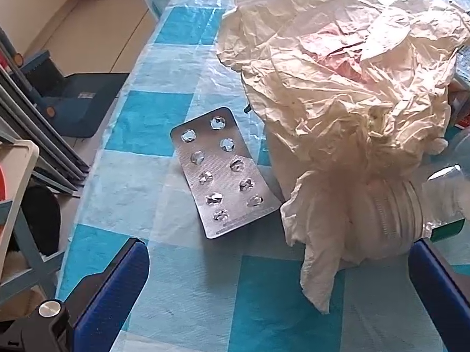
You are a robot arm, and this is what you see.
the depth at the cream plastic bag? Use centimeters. Around 14.7 centimeters.
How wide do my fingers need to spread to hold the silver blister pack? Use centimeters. Around 4.2 centimeters.
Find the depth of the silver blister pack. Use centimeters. Around 18.9 centimeters.
